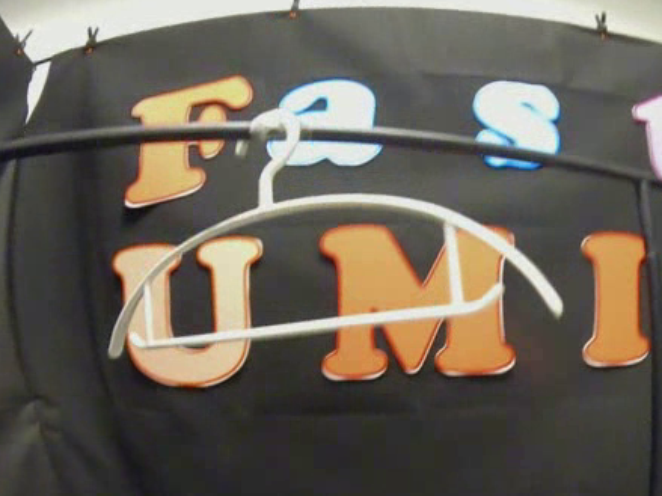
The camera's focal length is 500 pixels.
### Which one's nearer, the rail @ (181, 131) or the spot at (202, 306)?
the rail @ (181, 131)

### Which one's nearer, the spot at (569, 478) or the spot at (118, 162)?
the spot at (569, 478)

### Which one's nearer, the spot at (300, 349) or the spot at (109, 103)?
the spot at (300, 349)

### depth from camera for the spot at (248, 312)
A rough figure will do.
92 cm

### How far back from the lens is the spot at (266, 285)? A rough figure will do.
93 cm

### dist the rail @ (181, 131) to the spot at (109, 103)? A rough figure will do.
85 cm

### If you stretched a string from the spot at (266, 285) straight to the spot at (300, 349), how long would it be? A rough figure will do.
16 cm

